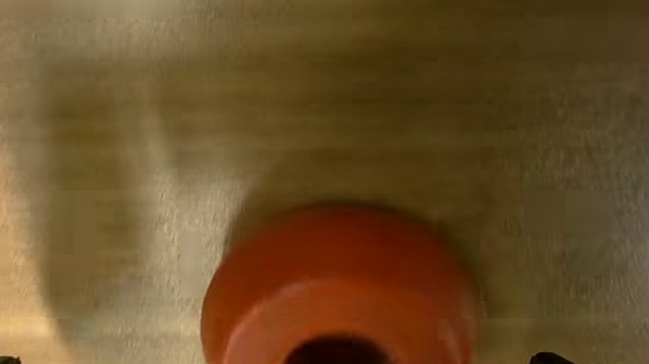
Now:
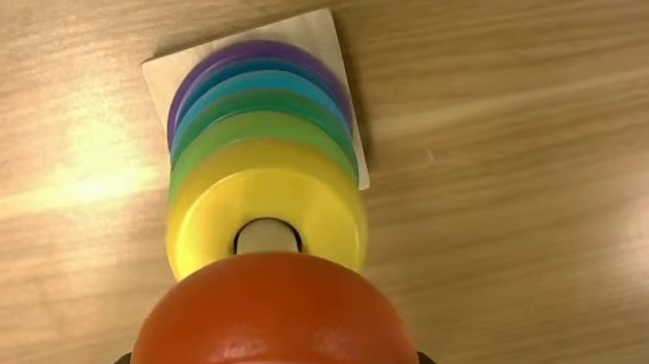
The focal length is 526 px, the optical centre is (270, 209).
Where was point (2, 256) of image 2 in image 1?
out of view
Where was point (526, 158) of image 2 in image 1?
out of view
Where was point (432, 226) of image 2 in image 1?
out of view
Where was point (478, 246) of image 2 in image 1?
out of view
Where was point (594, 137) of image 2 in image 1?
out of view
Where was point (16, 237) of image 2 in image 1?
out of view
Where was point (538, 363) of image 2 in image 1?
out of view
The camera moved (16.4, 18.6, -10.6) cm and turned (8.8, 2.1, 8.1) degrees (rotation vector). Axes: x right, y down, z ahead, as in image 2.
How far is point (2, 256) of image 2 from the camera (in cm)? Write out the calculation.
In image 1: out of view, so can't triangulate
Depth: about 27.5 cm
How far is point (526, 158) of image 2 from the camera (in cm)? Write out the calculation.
In image 1: out of view, so can't triangulate
Depth: about 26.3 cm
